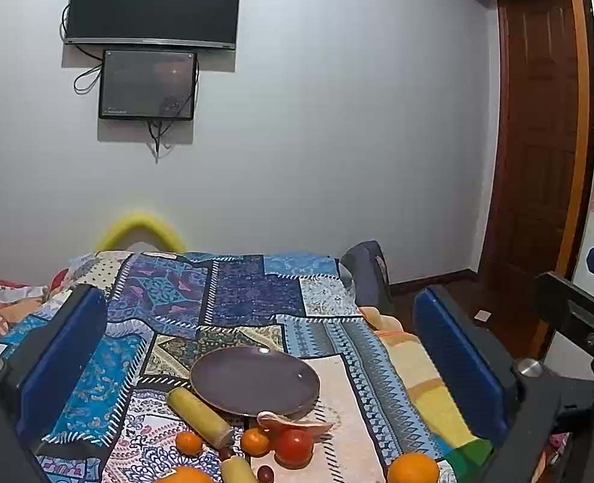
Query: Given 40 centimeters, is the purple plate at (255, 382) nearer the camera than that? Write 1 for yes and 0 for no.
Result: 0
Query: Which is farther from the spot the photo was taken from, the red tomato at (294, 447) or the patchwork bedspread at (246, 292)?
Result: The patchwork bedspread is further away.
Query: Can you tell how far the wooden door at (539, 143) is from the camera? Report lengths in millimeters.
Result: It's roughly 1783 millimeters from the lens.
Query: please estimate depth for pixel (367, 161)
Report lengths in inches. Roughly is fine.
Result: I'd estimate 72 inches.
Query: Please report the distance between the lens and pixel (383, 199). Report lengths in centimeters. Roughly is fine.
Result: The depth is 195 centimeters.
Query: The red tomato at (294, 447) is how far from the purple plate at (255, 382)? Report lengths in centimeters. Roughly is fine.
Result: Straight line: 17 centimeters.
